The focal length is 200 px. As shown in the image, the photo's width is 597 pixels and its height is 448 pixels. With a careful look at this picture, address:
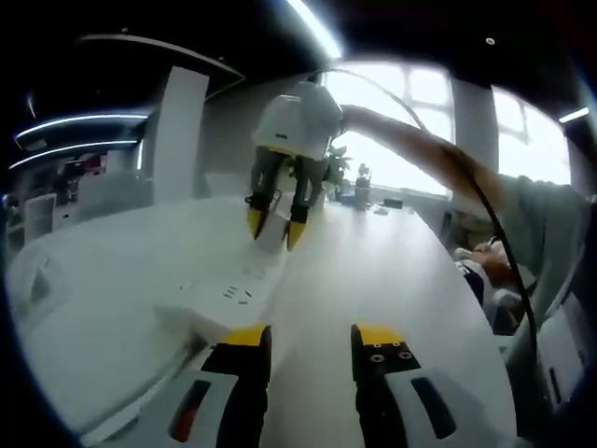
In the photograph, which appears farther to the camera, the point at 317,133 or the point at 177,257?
the point at 177,257

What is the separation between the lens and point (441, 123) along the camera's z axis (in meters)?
1.526

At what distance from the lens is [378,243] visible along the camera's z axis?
45.3 centimetres

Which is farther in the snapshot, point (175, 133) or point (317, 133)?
point (175, 133)

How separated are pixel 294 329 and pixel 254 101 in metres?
3.184

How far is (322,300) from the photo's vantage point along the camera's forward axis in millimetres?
219

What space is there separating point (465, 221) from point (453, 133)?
106.1 cm

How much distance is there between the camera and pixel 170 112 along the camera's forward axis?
5.700 feet

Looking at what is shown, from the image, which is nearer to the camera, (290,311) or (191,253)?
(290,311)

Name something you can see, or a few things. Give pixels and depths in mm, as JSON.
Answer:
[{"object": "desk", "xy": [373, 271], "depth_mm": 304}]

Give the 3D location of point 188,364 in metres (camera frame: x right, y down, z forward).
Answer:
(-0.087, 0.097, 0.103)

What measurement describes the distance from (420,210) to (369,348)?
1908 millimetres

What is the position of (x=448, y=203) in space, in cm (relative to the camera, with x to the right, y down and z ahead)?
(136.0, -28.6, 152.4)

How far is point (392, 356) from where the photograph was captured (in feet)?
0.234

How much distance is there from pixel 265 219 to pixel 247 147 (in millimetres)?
2806

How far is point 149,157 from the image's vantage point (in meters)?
1.822

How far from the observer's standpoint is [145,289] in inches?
6.58

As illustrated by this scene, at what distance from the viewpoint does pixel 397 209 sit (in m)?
1.225
